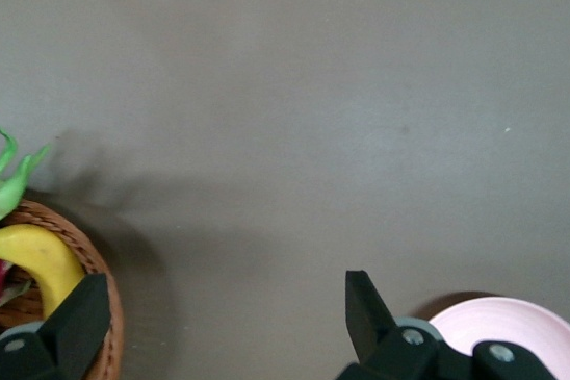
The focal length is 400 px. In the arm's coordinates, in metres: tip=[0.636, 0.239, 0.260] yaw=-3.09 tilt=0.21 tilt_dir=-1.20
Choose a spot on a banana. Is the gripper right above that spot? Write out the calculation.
Banana: pixel (26, 245)
Going straight down, the gripper lands at: (259, 212)
Gap right in the picture: about -0.199 m
Gap up in the picture: about -0.017 m
Picture right, in the arm's axes = (cos(yaw), sin(yaw)) = (cos(-3.09), sin(-3.09)) = (-0.999, -0.052)
Picture up, in the arm's axes = (-sin(yaw), cos(yaw)) = (0.052, -0.999)
Move = gap right * picture right + gap up * picture up = -0.199 * (-0.999, -0.052) + (-0.017) * (0.052, -0.999) = (0.198, 0.027) m
New position = tip + move = (0.636, 0.239) + (0.198, 0.027) = (0.834, 0.266) m
Distance to move = sqrt(0.198^2 + 0.027^2) = 0.200 m
Lined up (within 0.02 m)? 0.200 >= 0.02, so no
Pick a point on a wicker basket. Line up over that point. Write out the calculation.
Wicker basket: pixel (24, 309)
Going straight down, the gripper lands at: (259, 212)
Gap right in the picture: about -0.251 m
Gap up in the picture: about -0.098 m
Picture right, in the arm's axes = (cos(yaw), sin(yaw)) = (cos(-3.09), sin(-3.09)) = (-0.999, -0.052)
Picture up, in the arm's axes = (-sin(yaw), cos(yaw)) = (0.052, -0.999)
Move = gap right * picture right + gap up * picture up = -0.251 * (-0.999, -0.052) + (-0.098) * (0.052, -0.999) = (0.246, 0.111) m
New position = tip + move = (0.636, 0.239) + (0.246, 0.111) = (0.882, 0.350) m
Distance to move = sqrt(0.246^2 + 0.111^2) = 0.270 m
Lined up already (within 0.02 m)? 0.270 >= 0.02, so no
